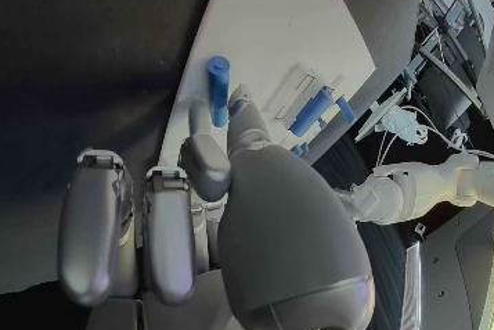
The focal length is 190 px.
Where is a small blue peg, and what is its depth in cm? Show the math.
Pixel: (216, 82)
Endpoints: (218, 56), (218, 126)
Span in pixels = 126 - 56 = 70 px
True span ~ 4.4 cm
Depth = focal length * true span / span in pixels = 190 * 4.4 / 70 = 11.9 cm
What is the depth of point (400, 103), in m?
1.24
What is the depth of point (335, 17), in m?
0.14
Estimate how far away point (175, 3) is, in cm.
7.8
